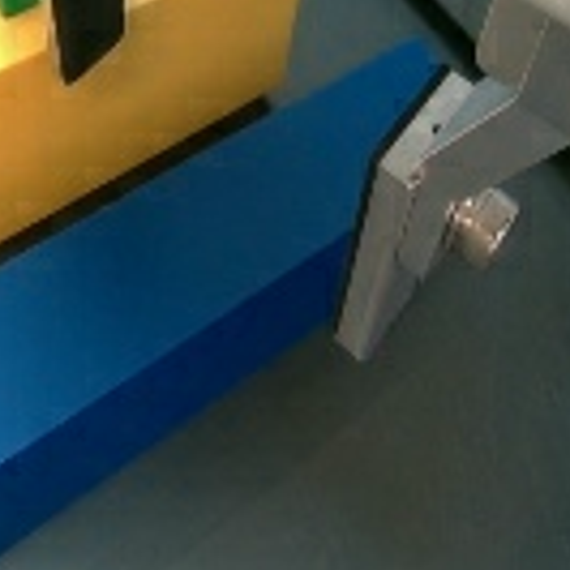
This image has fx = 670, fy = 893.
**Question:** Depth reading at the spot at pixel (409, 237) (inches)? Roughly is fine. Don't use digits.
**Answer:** Five inches.

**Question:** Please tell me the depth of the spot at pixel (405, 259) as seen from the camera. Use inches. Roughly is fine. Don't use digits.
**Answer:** Five inches.

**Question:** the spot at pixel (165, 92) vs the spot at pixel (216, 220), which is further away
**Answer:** The spot at pixel (165, 92).

